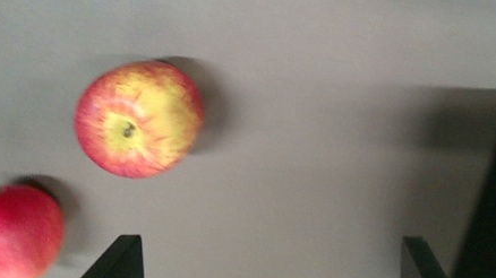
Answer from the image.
Operator: With y measured upward from the image's bottom edge, is the y of the all-red round fruit near (1, 239) greater than the y of the red-and-yellow apple near (139, 118)?
Robot: no
Operator: If the arm is centered on the red-and-yellow apple near (139, 118) and needs to be centered on the all-red round fruit near (1, 239), does it move right or left in the camera view?
Robot: left
Operator: To shift the view from the red-and-yellow apple near (139, 118) toward the all-red round fruit near (1, 239), should the camera pan right or left?
Robot: left
